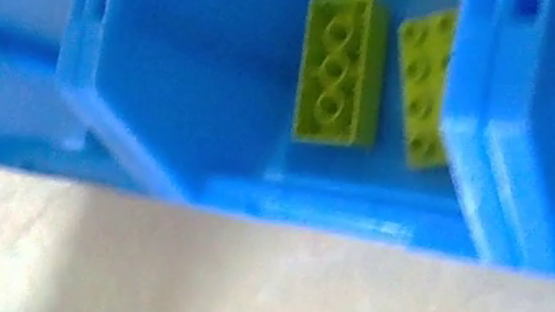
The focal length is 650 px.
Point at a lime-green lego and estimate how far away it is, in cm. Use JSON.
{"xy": [348, 25], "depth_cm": 27.6}
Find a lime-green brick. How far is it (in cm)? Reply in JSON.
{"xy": [424, 40], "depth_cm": 27.1}
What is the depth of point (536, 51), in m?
0.148
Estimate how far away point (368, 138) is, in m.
0.281
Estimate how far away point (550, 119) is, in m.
0.161
